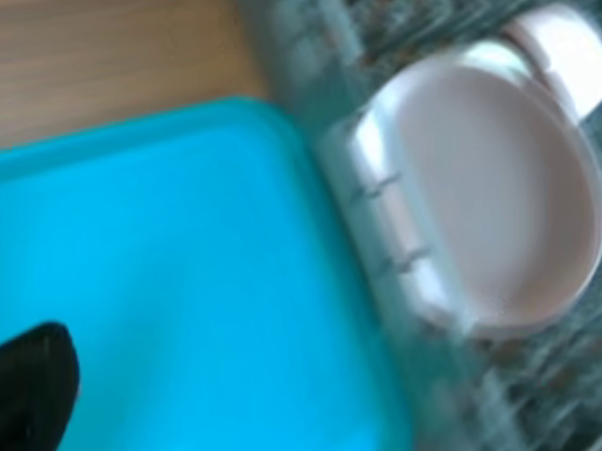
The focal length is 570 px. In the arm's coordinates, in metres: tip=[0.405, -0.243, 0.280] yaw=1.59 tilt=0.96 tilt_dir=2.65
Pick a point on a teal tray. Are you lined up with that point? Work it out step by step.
Teal tray: pixel (145, 229)
Going straight down, the gripper lands at: (56, 348)
Offset right in the picture ≈ 0.039 m
Offset up in the picture ≈ 0.072 m
Picture right, in the arm's axes = (cos(yaw), sin(yaw)) = (cos(1.59), sin(1.59)) = (-0.019, 1.000)
Picture up, in the arm's axes = (-sin(yaw), cos(yaw)) = (-1.000, -0.019)
Move = offset right × picture right + offset up × picture up = 0.039 × (-0.019, 1.000) + 0.072 × (-1.000, -0.019) = (-0.073, 0.038) m
New position = tip + move = (0.405, -0.243) + (-0.073, 0.038) = (0.332, -0.205) m
Length of the move = √((-0.073)² + 0.038²) = 0.082 m
Lined up (within 0.02 m)? 0.082 ≥ 0.02, so no
